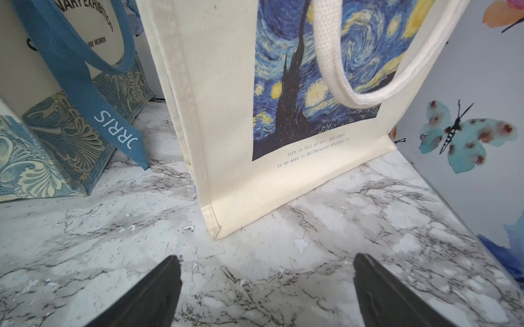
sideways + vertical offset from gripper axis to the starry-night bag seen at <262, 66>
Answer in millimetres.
left 2, up 87
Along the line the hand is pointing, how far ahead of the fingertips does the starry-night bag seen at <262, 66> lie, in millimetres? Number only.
87
